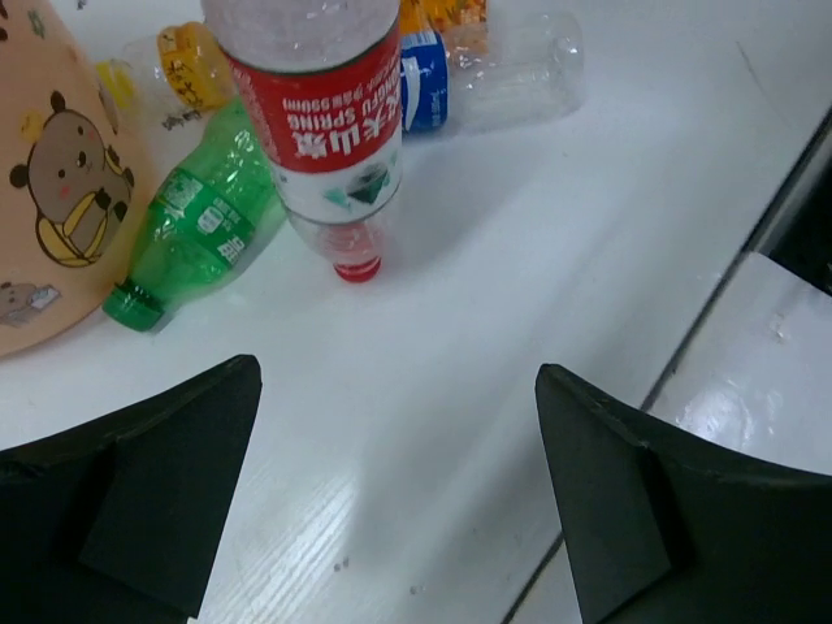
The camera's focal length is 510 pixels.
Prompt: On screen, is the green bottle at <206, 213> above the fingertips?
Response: Yes.

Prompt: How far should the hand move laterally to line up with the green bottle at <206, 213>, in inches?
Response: From here, 4.6 inches left.

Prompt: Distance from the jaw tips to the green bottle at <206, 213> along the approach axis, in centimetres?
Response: 15.1 centimetres ahead.

